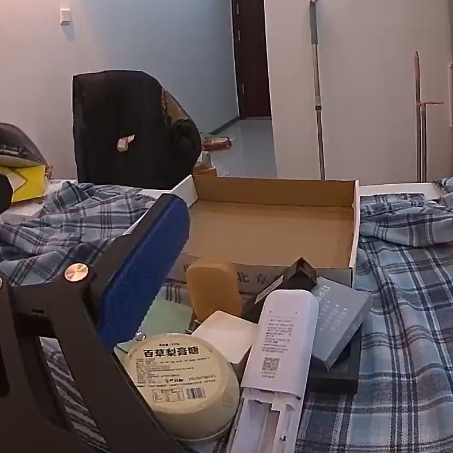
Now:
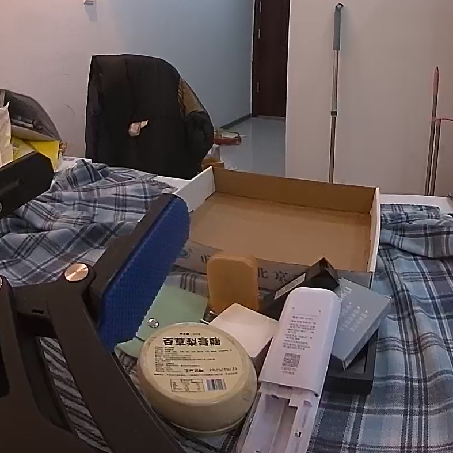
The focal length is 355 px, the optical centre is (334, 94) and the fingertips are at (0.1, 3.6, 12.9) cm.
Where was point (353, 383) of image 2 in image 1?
[338, 383]
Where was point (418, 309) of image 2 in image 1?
[403, 302]
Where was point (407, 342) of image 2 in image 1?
[393, 337]
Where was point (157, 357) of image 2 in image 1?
[138, 368]
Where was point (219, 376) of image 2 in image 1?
[198, 384]
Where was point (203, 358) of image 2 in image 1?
[182, 367]
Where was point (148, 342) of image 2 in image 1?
[130, 354]
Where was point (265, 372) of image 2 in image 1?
[246, 377]
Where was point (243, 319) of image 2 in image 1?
[225, 325]
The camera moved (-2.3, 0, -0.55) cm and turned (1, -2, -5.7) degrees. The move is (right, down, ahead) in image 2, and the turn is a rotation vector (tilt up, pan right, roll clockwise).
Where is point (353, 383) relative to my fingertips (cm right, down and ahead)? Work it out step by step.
Match in image 1: (338, 383)
Lens distortion: too large to triangulate
Depth by eye ≈ 17.5 cm
Right of the camera ≈ 1.2 cm
Down from the camera ≈ 19.0 cm
From the fingertips = (right, down, depth) - fingertips = (1.2, 19.0, 17.5) - (0.1, 3.6, 12.9) = (1.1, 15.4, 4.6) cm
Between the fingers? no
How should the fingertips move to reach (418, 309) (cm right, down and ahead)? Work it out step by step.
Match in image 1: (403, 302)
Lens distortion: too large to triangulate
Depth by eye ≈ 26.0 cm
Right of the camera ≈ 7.2 cm
Down from the camera ≈ 18.6 cm
From the fingertips = (right, down, depth) - fingertips = (7.2, 18.6, 26.0) - (0.1, 3.6, 12.9) = (7.1, 15.0, 13.1) cm
Between the fingers? no
